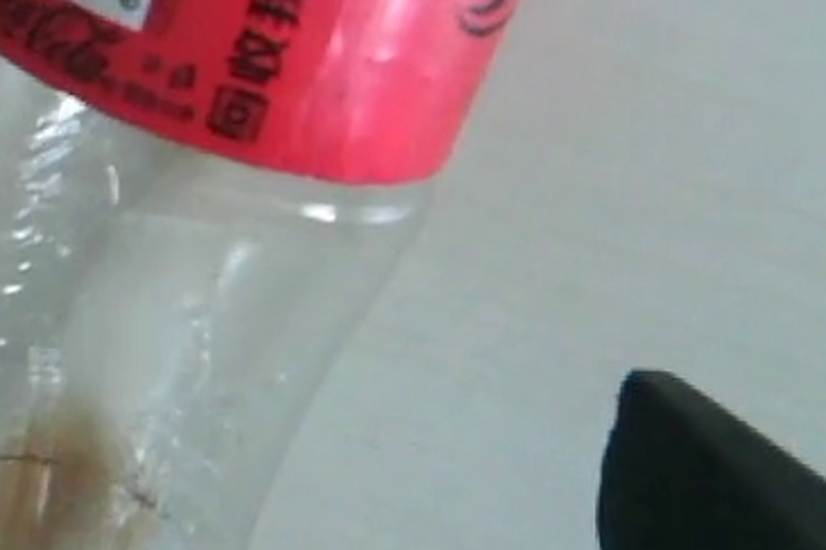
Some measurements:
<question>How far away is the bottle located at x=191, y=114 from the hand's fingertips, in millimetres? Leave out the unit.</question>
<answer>39</answer>
